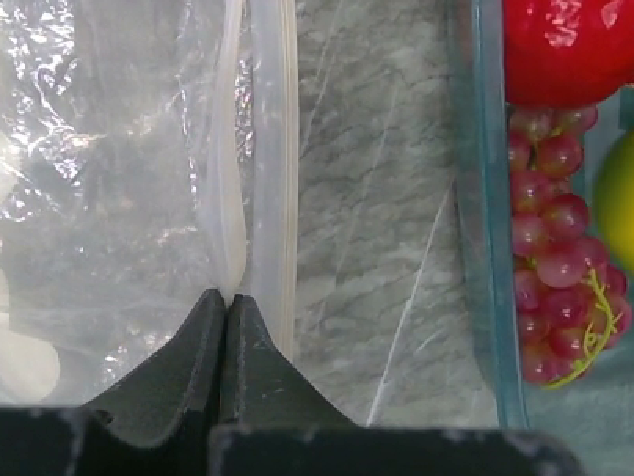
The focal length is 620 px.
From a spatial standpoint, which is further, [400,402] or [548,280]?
[400,402]

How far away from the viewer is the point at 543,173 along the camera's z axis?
0.269 metres

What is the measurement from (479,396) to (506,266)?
12.3 cm

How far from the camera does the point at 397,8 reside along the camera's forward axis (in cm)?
26.9

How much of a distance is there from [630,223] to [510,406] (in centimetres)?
8.4

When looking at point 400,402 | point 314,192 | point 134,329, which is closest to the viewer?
point 134,329

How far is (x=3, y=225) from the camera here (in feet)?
0.735

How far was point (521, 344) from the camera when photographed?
0.932 ft

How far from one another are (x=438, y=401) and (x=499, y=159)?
0.149 meters

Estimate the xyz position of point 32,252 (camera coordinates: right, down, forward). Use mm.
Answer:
(-110, 6, 228)

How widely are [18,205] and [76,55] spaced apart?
60 mm

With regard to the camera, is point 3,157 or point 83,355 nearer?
point 3,157

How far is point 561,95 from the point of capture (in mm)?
236

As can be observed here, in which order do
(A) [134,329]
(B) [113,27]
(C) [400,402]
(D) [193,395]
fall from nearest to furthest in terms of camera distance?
(D) [193,395] → (B) [113,27] → (A) [134,329] → (C) [400,402]

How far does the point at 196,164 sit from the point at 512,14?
4.91 inches

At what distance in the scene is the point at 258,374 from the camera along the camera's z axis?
0.306ft

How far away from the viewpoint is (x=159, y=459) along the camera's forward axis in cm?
4.6

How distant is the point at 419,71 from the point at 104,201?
0.149 m

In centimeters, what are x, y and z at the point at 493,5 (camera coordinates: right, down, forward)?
(5.6, -7.4, 20.2)

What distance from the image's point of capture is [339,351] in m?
0.293

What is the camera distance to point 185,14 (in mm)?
217

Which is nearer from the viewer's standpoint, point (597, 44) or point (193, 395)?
point (193, 395)

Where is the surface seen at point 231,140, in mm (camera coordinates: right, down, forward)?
(-32, -36, 226)
